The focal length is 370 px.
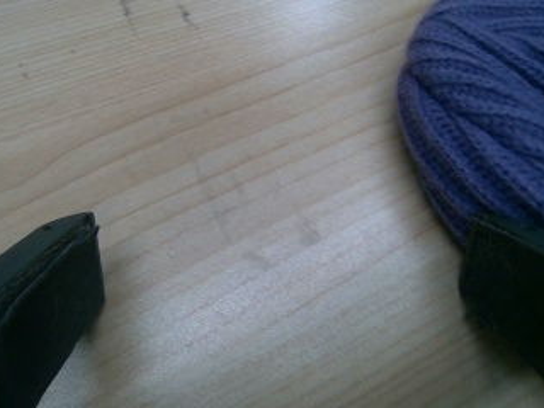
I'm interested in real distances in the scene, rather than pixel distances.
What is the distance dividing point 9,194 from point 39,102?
0.04m

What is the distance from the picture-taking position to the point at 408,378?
0.09 meters

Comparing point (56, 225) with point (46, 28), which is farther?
point (46, 28)

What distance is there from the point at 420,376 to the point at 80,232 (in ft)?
0.28

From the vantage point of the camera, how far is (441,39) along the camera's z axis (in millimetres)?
109

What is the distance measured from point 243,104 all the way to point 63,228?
0.243ft

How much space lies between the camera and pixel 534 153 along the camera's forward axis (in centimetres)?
9.0

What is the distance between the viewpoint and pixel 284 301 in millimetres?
97

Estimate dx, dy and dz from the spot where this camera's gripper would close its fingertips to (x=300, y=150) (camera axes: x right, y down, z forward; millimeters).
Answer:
(9, -24, 4)

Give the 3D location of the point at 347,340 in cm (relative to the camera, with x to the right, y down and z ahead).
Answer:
(1.9, 3.4, 9.4)

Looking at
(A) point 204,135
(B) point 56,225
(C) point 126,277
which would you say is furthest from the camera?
(A) point 204,135

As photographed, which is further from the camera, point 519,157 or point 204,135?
point 204,135

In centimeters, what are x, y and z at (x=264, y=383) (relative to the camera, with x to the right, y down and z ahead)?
(-0.2, 4.3, 8.8)

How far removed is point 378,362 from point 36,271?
78mm

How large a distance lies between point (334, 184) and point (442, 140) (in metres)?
0.03

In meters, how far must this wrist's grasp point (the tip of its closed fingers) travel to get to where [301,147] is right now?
0.03

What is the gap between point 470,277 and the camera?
85 mm

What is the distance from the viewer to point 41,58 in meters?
0.13

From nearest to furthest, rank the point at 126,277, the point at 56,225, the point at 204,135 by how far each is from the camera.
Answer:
1. the point at 56,225
2. the point at 126,277
3. the point at 204,135

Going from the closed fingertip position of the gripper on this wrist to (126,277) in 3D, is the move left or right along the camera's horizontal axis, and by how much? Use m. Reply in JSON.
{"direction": "left", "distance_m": 0.039}

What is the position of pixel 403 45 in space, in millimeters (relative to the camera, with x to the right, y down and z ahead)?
(49, -60, 142)

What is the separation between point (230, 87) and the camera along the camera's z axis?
0.13 metres

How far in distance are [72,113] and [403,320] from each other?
0.394ft

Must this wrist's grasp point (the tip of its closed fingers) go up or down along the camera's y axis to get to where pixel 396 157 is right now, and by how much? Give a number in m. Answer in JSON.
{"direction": "up", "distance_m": 0.022}

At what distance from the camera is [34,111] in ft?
0.39

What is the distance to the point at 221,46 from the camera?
137 millimetres

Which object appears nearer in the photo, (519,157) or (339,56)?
(519,157)
